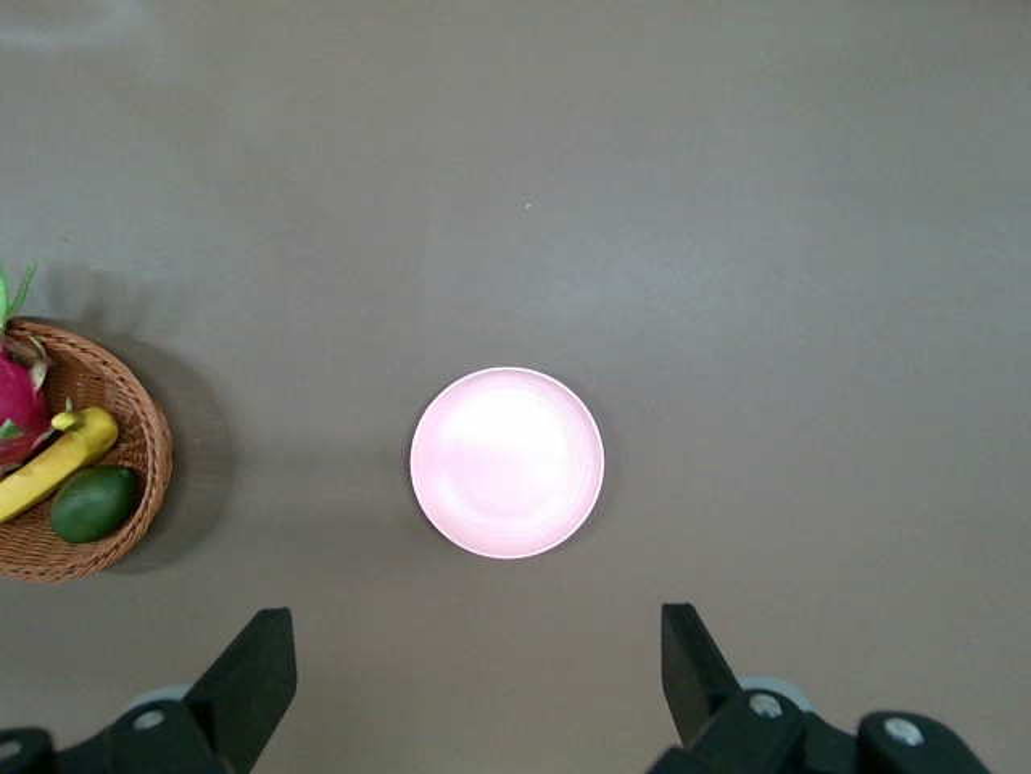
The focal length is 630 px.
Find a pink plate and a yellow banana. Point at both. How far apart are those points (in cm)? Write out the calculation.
Pink plate: at (506, 444), depth ≈ 65.1 cm
Yellow banana: at (91, 428), depth ≈ 57.0 cm
Difference in the image plane ≈ 38.2 cm
Depth difference = 65.1 − 57.0 = 8.1 cm
Straight-line distance = √(difference in the image plane² + depth difference²) = √(38.2² + 8.1²) = 39.0 cm
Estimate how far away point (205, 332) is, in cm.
64.7
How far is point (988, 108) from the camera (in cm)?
64.0
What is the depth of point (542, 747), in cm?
67.7
